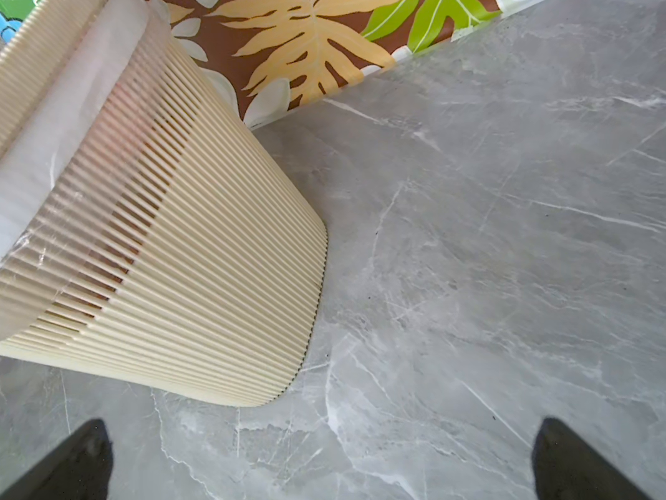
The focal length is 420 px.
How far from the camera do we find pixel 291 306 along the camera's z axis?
37.2 centimetres

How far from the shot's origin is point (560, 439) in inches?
3.60

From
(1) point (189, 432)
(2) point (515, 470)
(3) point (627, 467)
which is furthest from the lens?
(1) point (189, 432)

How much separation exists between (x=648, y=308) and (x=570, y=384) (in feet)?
0.220

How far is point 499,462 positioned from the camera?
0.288m

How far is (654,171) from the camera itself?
1.018 ft

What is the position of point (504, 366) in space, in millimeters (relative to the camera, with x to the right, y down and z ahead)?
(119, 74, 309)

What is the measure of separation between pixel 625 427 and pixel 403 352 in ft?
0.473

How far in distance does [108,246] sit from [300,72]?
1.351 feet

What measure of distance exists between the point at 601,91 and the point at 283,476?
39.9cm

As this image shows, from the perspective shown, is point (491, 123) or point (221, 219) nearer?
point (221, 219)

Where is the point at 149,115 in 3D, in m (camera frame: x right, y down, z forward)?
(-0.108, -0.074, 0.235)

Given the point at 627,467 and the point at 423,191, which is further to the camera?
the point at 423,191

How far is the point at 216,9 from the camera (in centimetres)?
48.3

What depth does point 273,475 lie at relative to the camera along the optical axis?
361 millimetres

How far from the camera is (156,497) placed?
41.1 centimetres

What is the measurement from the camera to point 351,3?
47.2 centimetres

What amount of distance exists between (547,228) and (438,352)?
12.3cm

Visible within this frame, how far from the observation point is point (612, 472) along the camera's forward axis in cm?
8.2

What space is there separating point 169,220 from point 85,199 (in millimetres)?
55

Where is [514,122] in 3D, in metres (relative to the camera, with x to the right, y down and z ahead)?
(0.167, -0.111, 0.386)

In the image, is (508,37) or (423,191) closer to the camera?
(423,191)

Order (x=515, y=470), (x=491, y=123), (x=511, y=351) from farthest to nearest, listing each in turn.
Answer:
(x=491, y=123), (x=511, y=351), (x=515, y=470)
